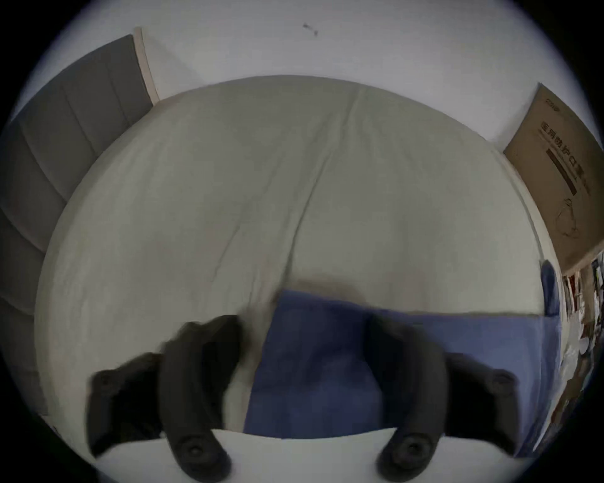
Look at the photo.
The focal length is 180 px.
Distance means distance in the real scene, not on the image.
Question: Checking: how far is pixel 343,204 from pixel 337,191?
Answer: 14 millimeters

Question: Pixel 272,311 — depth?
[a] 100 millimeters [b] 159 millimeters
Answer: [a] 100 millimeters

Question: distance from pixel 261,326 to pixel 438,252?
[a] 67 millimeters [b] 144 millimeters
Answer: [b] 144 millimeters

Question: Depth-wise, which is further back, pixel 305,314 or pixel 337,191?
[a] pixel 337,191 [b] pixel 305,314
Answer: [a] pixel 337,191

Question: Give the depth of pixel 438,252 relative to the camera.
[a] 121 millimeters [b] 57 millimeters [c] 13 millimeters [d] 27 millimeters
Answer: [a] 121 millimeters

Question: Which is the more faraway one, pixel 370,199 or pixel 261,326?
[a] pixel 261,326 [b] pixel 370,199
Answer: [b] pixel 370,199

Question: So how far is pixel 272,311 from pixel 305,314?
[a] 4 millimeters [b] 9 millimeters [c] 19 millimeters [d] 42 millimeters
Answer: [c] 19 millimeters

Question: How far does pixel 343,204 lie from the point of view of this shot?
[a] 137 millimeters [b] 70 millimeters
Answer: [a] 137 millimeters

